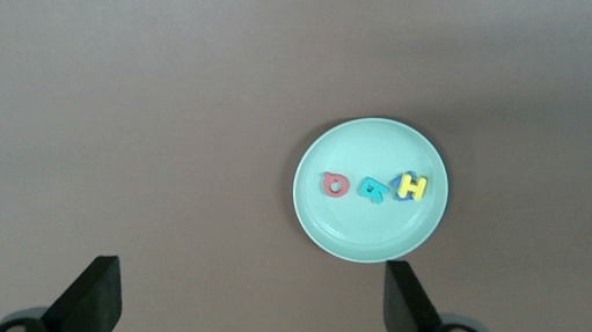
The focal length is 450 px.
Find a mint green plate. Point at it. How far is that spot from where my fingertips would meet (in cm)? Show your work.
Where the fingertips would meet: at (253, 283), depth ≈ 16.4 cm
Mint green plate: at (353, 212), depth ≈ 61.0 cm
Ahead = object depth - fingertip depth = 61.0 - 16.4 = 44.6 cm
Right of the fingertips ≈ 10.8 cm
Down from the fingertips ≈ 7.2 cm
Total distance = sqrt(ahead^2 + right^2 + down^2) = sqrt(44.6^2 + 10.8^2 + 7.2^2) = 46.5 cm
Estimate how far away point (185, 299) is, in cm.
65.2
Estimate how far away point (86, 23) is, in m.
0.57
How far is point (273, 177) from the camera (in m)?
0.61
